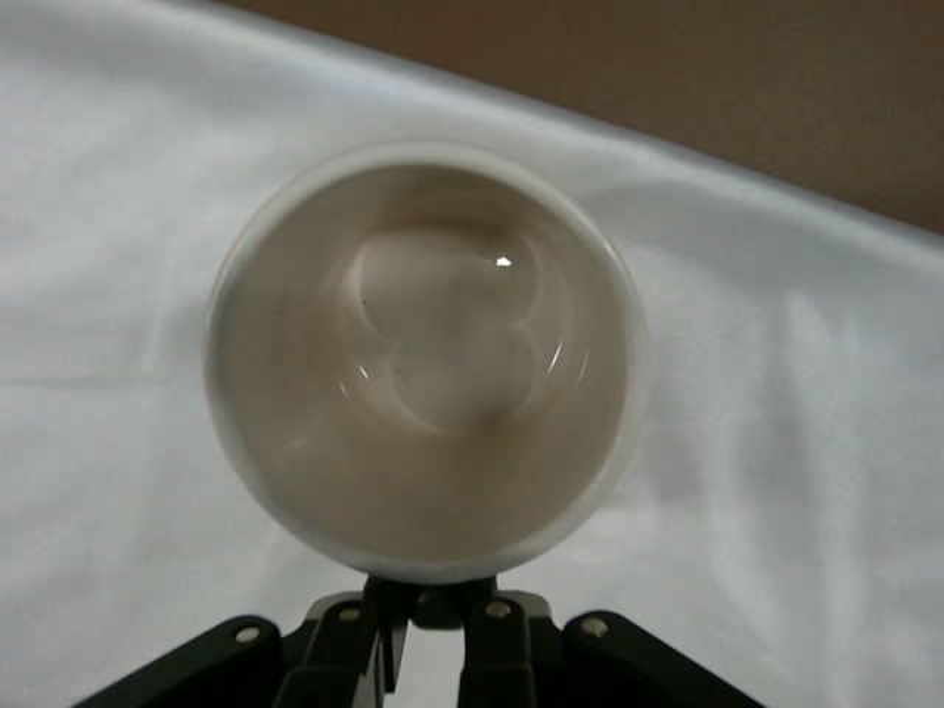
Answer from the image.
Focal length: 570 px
How wide is the cup from the gripper's point of view?
1. 30.5 centimeters
2. 66.7 centimeters
3. 6.4 centimeters
4. 13.9 centimeters
-> 4
